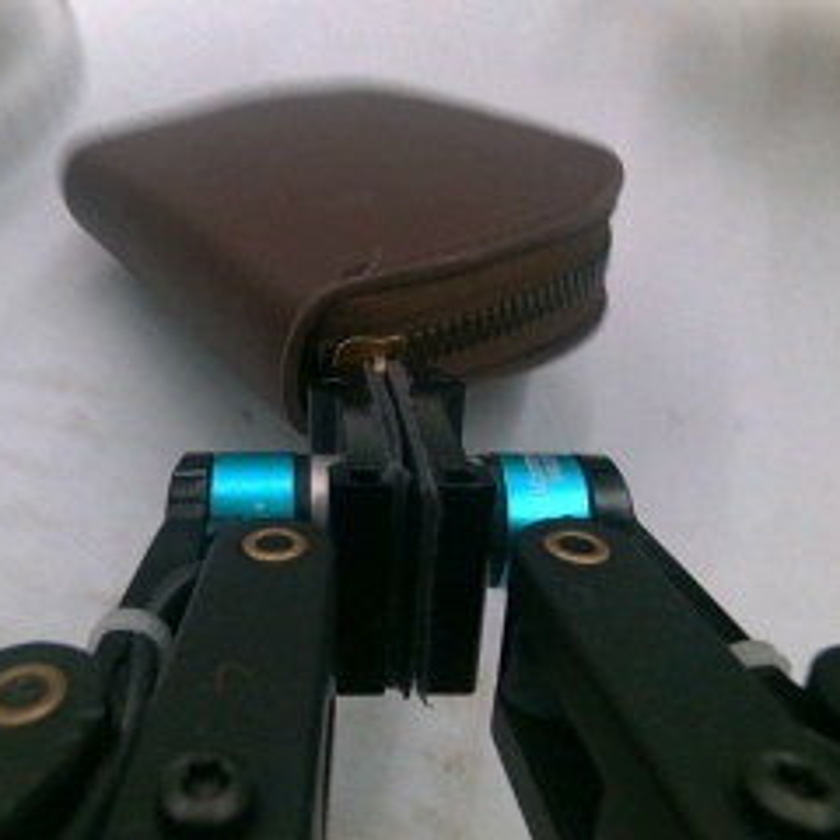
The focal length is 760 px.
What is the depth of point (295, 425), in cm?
12.3
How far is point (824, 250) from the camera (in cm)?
20.5
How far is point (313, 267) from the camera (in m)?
0.12
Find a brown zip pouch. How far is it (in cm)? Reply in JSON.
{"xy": [344, 222], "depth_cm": 13.5}
